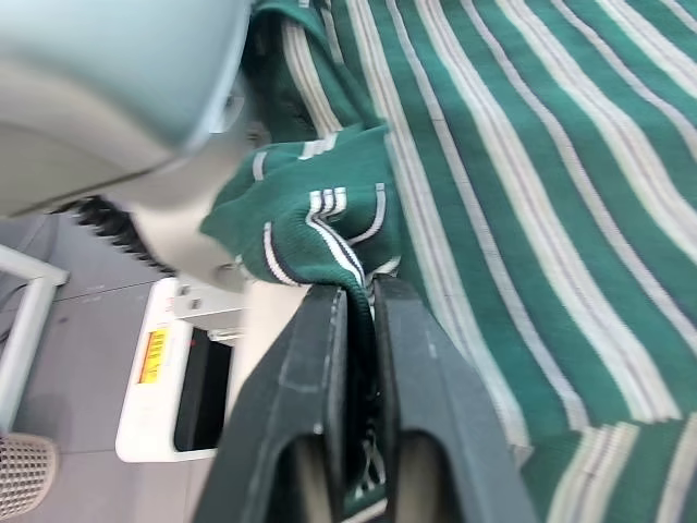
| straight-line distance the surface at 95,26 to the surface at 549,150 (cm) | 15.7 |
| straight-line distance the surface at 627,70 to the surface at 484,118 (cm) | 7.2 |
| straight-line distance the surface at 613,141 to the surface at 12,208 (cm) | 24.8 |
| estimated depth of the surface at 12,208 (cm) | 14.0 |
